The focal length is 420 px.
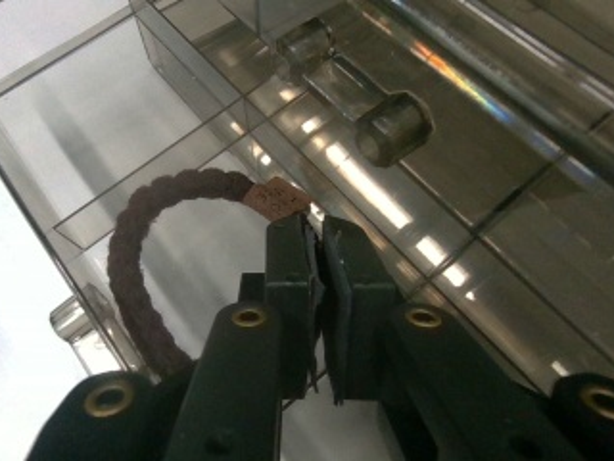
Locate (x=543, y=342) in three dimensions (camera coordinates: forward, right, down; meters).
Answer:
(0.154, 0.083, 0.040)

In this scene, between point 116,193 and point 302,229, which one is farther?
point 116,193

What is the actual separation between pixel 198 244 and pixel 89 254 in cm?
4.2

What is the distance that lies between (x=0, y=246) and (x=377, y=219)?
147mm

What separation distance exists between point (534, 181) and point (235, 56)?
0.14 meters

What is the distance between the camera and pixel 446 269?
162 mm

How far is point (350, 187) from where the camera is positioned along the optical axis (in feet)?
0.57

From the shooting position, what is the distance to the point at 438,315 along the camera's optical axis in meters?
0.07

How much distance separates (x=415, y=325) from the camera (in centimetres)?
6.9

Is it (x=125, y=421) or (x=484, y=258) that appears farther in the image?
(x=484, y=258)

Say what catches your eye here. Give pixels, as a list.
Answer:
- brown braided band (137, 231)

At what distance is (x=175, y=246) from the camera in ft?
0.51

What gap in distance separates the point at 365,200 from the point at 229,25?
11.5 centimetres

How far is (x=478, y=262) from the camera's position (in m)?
0.16

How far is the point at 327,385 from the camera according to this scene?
141mm

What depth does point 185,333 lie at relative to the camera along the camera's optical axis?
144mm

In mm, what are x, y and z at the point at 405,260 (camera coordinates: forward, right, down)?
(162, 37, 11)

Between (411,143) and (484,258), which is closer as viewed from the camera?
(411,143)
